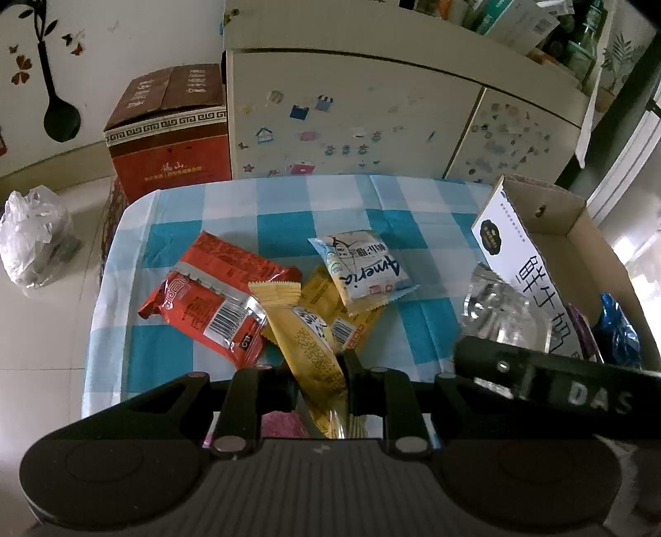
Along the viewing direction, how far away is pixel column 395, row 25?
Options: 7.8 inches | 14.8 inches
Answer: 7.8 inches
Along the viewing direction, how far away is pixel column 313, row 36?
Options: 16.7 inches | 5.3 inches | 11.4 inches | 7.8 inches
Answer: 7.8 inches
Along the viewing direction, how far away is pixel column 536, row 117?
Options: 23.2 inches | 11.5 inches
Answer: 11.5 inches
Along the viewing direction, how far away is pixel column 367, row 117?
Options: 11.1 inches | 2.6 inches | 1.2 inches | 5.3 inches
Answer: 11.1 inches
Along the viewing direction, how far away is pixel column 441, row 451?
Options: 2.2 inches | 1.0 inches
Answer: 2.2 inches
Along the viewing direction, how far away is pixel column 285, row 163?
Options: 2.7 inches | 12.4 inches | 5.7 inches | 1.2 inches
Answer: 12.4 inches
